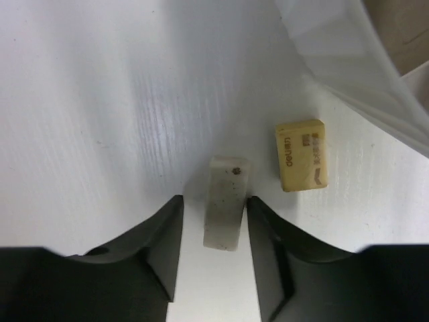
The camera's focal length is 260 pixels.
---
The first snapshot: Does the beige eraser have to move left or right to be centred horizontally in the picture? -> left
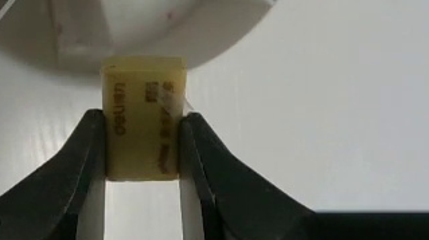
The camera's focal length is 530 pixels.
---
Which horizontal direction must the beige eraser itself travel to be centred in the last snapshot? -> right
